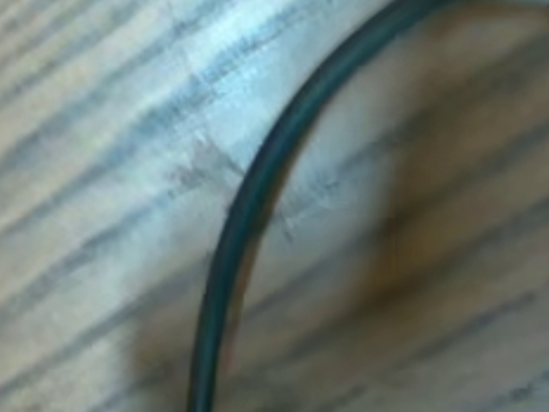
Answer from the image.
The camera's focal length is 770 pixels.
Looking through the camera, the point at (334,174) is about 5 inches away.
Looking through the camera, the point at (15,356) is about 5 inches away.
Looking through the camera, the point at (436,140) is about 4 inches away.
